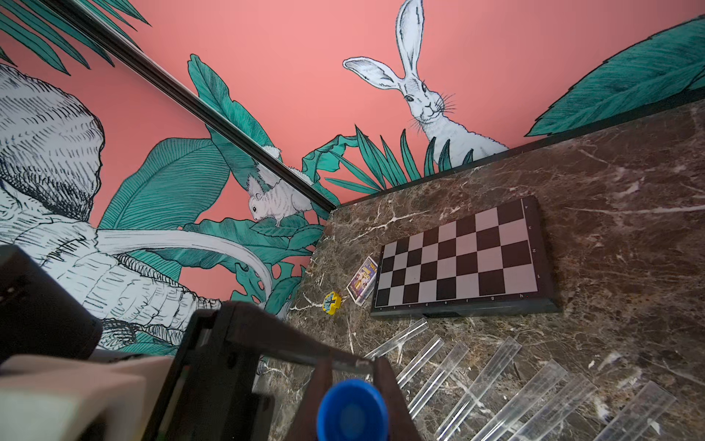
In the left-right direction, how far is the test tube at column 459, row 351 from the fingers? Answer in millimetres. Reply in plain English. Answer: The arm's lateral step to align the jaws with the test tube at column 459, row 351 is 149 mm right.
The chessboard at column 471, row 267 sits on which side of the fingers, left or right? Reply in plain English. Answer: In this image, the chessboard at column 471, row 267 sits on the gripper's right.
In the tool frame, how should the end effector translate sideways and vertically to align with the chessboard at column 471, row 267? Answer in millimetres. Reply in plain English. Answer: The in-plane displacement from the gripper axis to the chessboard at column 471, row 267 amounts to 172 mm right and 118 mm down.
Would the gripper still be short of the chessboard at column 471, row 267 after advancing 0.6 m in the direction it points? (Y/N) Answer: N.
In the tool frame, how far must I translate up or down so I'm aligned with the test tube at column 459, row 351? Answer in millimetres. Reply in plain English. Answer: The up/down offset of the test tube at column 459, row 351 from the tool axis, in the gripper frame, is 204 mm down.
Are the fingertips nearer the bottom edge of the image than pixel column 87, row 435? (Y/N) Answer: N.
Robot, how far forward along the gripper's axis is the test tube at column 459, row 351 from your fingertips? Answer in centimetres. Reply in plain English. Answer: Along where the gripper points, the separation between its tips and the test tube at column 459, row 351 is 16.9 cm.
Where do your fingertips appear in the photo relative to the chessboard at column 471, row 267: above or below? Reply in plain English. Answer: In the photo, the fingertips are below the chessboard at column 471, row 267.
